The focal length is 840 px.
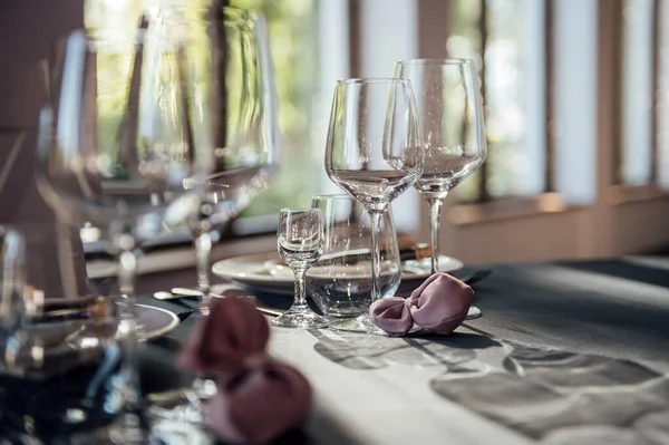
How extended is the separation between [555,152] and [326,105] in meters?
2.21

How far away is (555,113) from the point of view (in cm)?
559

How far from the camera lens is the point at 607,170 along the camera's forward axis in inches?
227

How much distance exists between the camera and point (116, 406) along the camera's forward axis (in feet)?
1.81

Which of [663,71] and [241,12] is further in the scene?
[663,71]

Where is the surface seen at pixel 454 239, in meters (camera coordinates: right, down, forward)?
(0.67, 0.09, 4.66)

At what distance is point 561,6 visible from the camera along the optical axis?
5602 mm

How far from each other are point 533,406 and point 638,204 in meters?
6.07

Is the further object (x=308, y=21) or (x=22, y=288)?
(x=308, y=21)

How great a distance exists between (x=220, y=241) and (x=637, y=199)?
383 centimetres

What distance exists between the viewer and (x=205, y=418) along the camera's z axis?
54 centimetres

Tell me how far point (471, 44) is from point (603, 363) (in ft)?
14.2

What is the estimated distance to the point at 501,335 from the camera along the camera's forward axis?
0.80 metres

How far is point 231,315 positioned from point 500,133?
490 cm

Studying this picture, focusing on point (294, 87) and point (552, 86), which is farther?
point (552, 86)

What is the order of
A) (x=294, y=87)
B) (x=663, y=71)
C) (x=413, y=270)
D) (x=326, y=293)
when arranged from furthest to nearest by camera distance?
1. (x=663, y=71)
2. (x=294, y=87)
3. (x=413, y=270)
4. (x=326, y=293)

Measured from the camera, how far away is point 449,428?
1.75 ft

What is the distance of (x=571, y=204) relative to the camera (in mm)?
5676

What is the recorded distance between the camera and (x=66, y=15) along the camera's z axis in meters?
2.51

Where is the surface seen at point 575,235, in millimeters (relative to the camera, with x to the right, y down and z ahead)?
(1635, 91, 5688)

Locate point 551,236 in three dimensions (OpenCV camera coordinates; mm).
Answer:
(1422, 95, 5504)

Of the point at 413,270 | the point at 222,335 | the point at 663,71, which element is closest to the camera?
the point at 222,335

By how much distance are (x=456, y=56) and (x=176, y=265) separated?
7.03 ft
